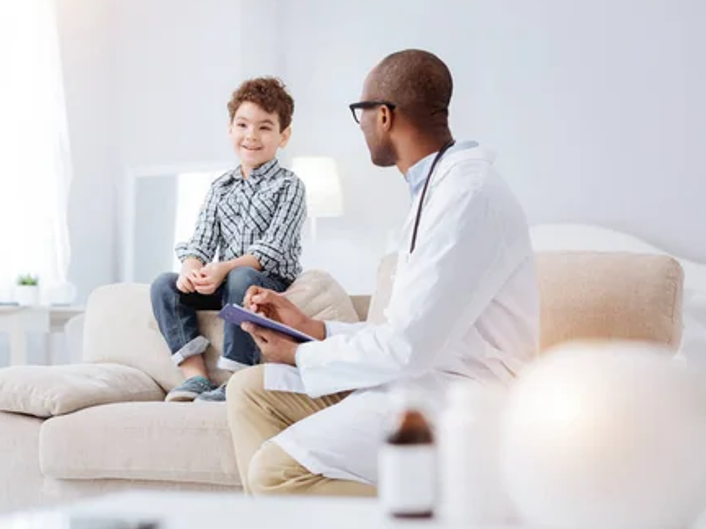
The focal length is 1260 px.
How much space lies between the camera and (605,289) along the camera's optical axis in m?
2.60

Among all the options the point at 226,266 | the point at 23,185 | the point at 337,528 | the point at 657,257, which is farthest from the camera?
the point at 23,185

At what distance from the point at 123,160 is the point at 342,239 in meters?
1.21

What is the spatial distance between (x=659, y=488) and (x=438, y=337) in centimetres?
113

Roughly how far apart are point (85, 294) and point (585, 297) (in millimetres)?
4132

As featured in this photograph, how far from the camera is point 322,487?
6.97ft

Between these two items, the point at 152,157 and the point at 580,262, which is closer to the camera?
the point at 580,262

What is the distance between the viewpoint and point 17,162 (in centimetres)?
575

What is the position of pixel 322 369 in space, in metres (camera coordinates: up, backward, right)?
(-0.19, -2.21, -0.05)

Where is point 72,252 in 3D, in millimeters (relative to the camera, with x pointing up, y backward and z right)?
(61, -6242, -1395)

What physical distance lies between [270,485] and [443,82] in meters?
0.80

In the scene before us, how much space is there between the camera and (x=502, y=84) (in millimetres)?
6138

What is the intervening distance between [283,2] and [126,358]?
3348mm

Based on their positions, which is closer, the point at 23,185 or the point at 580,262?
the point at 580,262

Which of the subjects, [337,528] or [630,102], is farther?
[630,102]

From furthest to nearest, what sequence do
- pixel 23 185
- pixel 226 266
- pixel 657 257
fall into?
pixel 23 185, pixel 226 266, pixel 657 257

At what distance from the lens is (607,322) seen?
2.58 metres

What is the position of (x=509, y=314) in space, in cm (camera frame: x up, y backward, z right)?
(-9, -221, 27)

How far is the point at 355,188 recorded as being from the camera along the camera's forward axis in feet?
20.8

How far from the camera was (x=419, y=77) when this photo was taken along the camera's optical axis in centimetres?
231

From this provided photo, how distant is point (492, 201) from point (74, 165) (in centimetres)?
443

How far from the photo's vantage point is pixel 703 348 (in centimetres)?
502

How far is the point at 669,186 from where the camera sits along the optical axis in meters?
5.85
